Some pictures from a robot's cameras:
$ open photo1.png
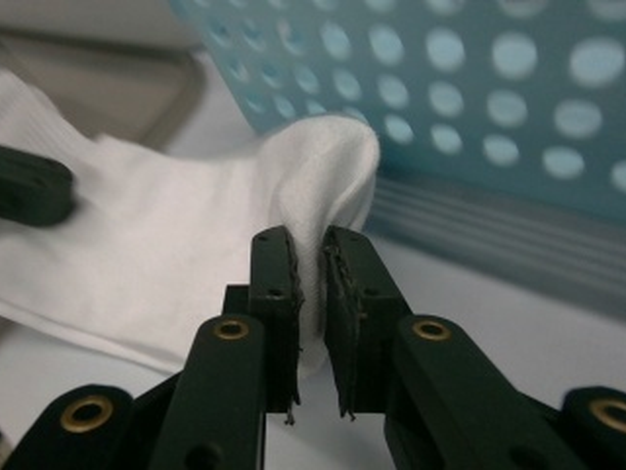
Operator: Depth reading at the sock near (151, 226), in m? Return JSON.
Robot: {"estimate_m": 0.161}
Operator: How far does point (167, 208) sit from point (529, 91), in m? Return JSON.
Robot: {"estimate_m": 0.126}
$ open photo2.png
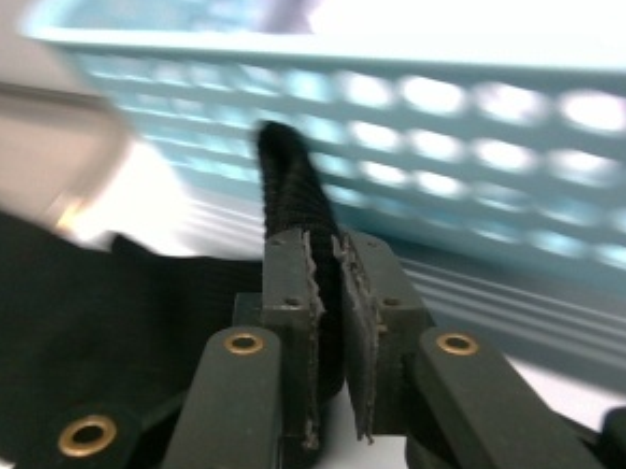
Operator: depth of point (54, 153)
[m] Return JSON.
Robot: {"estimate_m": 0.237}
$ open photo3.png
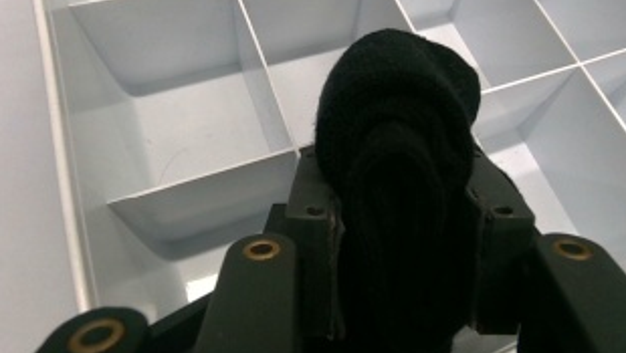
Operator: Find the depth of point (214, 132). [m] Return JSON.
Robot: {"estimate_m": 0.204}
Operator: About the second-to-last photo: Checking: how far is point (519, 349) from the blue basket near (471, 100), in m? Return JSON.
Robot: {"estimate_m": 0.074}
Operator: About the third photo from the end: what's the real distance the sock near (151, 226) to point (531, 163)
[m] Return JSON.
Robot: {"estimate_m": 0.129}
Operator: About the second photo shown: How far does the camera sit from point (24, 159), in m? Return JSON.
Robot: {"estimate_m": 0.242}
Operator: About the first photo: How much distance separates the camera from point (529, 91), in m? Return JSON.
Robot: {"estimate_m": 0.101}
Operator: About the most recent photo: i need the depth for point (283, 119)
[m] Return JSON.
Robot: {"estimate_m": 0.149}
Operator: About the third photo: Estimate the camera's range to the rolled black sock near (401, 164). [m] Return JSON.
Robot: {"estimate_m": 0.077}
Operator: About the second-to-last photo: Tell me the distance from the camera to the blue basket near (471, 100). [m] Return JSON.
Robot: {"estimate_m": 0.094}
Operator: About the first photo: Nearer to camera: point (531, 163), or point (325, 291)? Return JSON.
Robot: {"estimate": "point (325, 291)"}
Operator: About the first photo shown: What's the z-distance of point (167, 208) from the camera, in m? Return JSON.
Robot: {"estimate_m": 0.164}
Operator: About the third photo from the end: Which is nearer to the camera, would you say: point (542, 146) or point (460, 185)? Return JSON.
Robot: {"estimate": "point (542, 146)"}
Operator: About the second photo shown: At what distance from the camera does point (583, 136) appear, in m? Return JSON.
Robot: {"estimate_m": 0.091}
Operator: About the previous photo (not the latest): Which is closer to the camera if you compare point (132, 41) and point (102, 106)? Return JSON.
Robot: {"estimate": "point (132, 41)"}
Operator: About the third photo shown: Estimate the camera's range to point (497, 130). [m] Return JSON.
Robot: {"estimate_m": 0.206}
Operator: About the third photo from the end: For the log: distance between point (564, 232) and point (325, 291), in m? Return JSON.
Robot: {"estimate_m": 0.075}
